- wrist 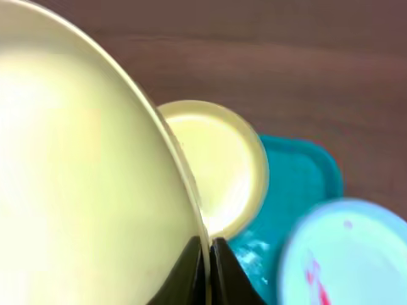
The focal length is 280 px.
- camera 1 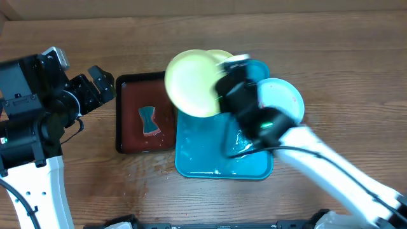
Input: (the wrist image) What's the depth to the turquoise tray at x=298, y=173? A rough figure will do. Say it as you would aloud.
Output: thirty-five centimetres
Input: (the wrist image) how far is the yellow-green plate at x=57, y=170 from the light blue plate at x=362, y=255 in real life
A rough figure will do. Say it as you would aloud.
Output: thirty centimetres
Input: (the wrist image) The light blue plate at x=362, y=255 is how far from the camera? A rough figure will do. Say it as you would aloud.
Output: twenty-nine centimetres
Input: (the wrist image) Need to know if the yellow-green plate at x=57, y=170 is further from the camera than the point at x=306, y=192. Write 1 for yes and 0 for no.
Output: 0
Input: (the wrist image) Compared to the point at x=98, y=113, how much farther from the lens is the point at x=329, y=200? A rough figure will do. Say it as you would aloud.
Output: twenty-one centimetres
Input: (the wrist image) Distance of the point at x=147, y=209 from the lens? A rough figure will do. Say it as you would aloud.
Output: twelve centimetres
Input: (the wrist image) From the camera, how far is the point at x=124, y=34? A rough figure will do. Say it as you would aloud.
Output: forty-eight centimetres
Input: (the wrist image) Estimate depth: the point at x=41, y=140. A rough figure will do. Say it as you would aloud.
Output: thirteen centimetres
